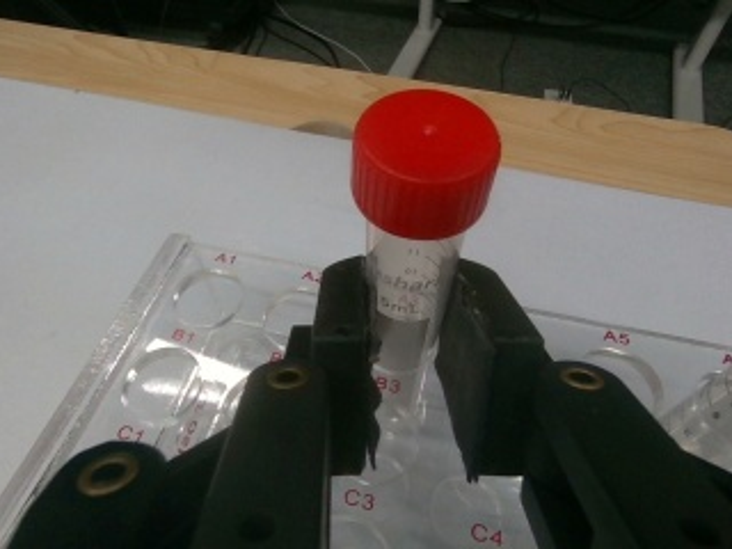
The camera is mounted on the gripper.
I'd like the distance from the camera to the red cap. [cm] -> 5.5 centimeters
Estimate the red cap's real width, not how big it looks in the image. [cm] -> 1.6 centimeters
